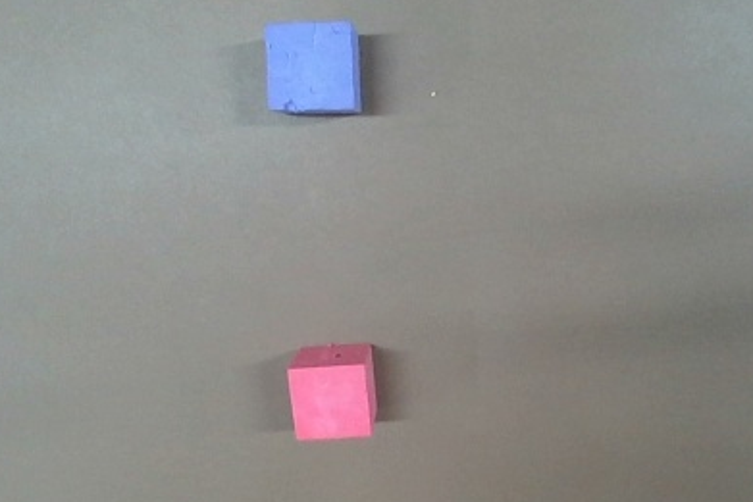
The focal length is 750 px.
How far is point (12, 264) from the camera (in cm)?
61.6
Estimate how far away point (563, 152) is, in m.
0.586
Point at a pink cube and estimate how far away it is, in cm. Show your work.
Position in the image: (330, 377)
Opposite edges: (291, 394), (373, 388)
Apparent size = sqrt((373 - 291)^2 + (394 - 388)^2) = 82 px
Actual size: about 6.4 cm
Distance = focal length * actual size / apparent size = 750 * 6.4 / 82 = 58.5 cm
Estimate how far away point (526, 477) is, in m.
0.649
